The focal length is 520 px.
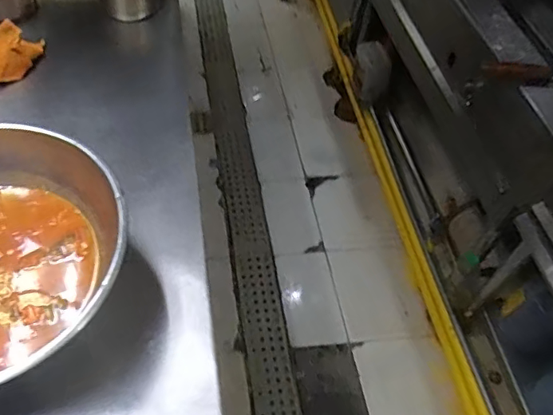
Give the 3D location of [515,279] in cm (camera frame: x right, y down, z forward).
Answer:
(52.7, 16.3, 127.7)

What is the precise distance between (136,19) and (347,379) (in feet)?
3.49

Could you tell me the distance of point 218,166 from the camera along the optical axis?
1.84 metres

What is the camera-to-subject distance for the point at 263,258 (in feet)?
5.34

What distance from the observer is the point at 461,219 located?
4.823 feet

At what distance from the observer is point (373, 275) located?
5.309ft

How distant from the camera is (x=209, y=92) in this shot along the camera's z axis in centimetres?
207.0

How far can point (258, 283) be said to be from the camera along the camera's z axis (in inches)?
62.01

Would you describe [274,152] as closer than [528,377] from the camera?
No

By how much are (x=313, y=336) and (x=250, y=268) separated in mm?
269

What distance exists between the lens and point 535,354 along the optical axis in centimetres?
126.4

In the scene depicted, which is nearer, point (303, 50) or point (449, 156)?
point (449, 156)

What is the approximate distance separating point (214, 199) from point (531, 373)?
0.98 meters

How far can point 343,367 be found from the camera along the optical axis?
146.6 centimetres

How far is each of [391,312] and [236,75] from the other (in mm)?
1162

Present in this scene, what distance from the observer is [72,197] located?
0.60 metres

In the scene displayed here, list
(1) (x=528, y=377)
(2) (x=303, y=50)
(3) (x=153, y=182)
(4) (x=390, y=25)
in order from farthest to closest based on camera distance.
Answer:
1. (2) (x=303, y=50)
2. (4) (x=390, y=25)
3. (1) (x=528, y=377)
4. (3) (x=153, y=182)

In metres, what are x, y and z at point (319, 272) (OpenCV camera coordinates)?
(0.122, 0.199, 1.631)

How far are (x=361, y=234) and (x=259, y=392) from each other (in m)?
0.60

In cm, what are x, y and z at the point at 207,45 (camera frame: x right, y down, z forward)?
(-30.3, -70.1, 221.4)

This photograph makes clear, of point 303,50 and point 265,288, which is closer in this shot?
point 265,288

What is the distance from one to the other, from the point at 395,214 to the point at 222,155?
626 mm

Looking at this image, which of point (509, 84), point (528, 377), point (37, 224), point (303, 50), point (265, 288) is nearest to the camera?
point (37, 224)
